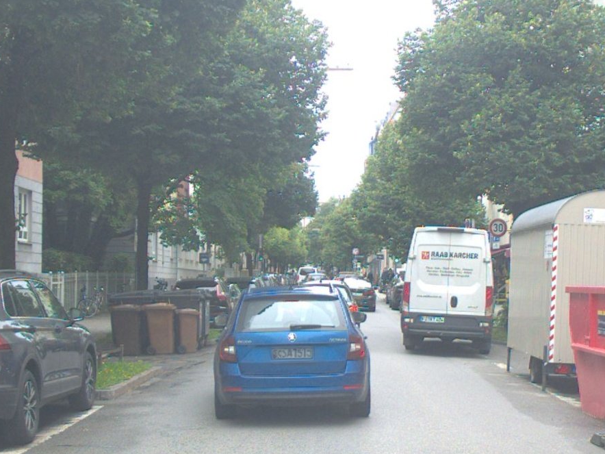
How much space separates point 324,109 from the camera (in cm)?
2903

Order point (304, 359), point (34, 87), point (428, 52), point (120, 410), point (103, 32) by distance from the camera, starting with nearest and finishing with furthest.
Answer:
1. point (304, 359)
2. point (120, 410)
3. point (103, 32)
4. point (34, 87)
5. point (428, 52)

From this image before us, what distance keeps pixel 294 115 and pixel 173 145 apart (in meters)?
3.17

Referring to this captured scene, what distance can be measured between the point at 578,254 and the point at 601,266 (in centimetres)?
38

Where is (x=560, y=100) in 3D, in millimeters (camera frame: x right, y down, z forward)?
(6798, -3173, 29265)

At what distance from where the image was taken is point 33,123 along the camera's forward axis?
711 inches

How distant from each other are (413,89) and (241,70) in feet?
27.4

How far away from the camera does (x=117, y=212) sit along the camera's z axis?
45.6 m

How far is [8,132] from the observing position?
16.9 metres

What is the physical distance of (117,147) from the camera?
2605cm

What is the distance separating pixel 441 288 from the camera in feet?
77.6

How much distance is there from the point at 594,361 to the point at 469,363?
7.82 metres

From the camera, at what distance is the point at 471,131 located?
2871cm

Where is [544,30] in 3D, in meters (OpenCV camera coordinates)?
(6.48, -5.01, 29.76)

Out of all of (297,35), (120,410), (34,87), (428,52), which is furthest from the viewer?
(428,52)

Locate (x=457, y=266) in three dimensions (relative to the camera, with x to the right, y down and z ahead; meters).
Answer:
(3.32, 0.81, 23.66)

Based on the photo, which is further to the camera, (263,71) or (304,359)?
(263,71)

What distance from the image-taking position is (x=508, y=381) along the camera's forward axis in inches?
686

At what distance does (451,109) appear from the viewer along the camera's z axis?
102ft

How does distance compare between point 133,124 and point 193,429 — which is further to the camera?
point 133,124

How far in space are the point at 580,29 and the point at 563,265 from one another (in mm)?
16010

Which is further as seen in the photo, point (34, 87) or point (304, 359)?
point (34, 87)

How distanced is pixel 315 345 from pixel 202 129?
58.6ft
